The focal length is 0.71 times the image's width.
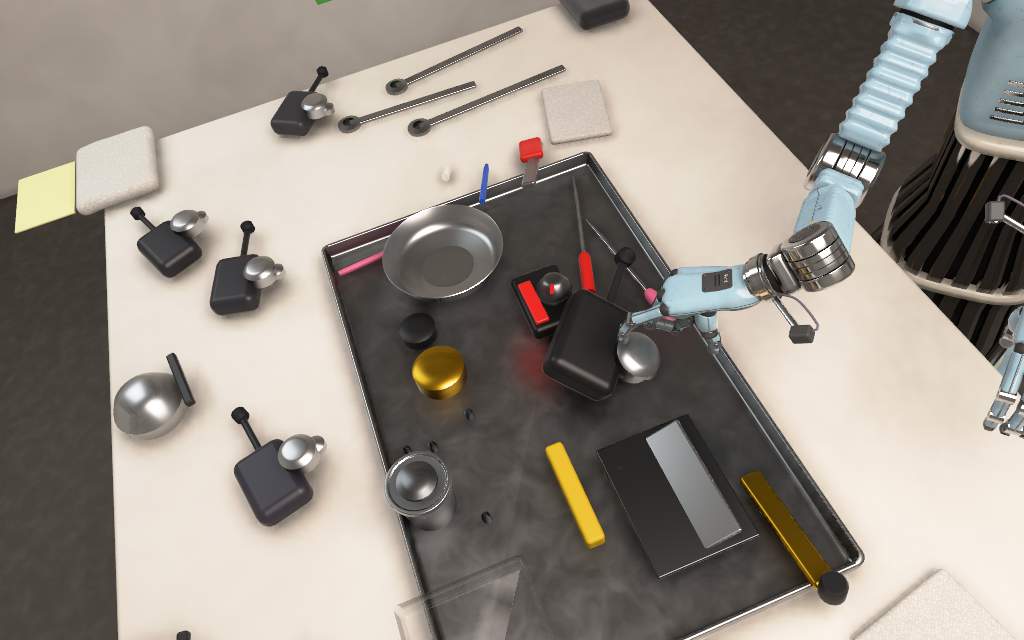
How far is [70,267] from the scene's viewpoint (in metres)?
2.531

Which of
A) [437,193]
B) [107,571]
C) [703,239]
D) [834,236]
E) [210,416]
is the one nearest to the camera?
[834,236]

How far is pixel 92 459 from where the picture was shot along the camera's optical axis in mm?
2064

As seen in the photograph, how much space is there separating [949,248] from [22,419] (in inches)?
96.38

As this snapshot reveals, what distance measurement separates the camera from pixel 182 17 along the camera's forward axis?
2.539 metres

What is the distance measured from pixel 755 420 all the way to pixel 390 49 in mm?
2344

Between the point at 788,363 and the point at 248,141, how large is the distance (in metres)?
1.247

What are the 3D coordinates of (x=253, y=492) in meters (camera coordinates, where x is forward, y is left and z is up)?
(1.095, 0.388, -0.259)

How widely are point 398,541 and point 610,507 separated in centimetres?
31.3

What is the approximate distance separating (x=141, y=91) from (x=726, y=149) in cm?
223.1

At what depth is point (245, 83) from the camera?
2.798 meters

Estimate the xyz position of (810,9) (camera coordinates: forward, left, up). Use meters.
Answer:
(2.818, -1.153, 1.199)

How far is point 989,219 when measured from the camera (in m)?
0.911

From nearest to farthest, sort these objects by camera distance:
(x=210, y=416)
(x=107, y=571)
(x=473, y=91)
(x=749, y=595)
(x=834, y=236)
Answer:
(x=834, y=236) → (x=749, y=595) → (x=210, y=416) → (x=473, y=91) → (x=107, y=571)

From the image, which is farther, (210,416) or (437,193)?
(437,193)

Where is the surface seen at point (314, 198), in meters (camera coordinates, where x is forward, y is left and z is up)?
(1.519, 0.411, 0.253)

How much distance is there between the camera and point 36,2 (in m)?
2.349

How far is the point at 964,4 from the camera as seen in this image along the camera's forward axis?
0.980m

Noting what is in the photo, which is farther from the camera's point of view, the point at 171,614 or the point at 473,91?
the point at 473,91

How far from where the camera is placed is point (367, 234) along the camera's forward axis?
1398mm

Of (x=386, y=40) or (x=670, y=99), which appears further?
(x=386, y=40)

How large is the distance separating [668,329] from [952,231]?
65.8cm

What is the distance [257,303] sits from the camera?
1.345 m
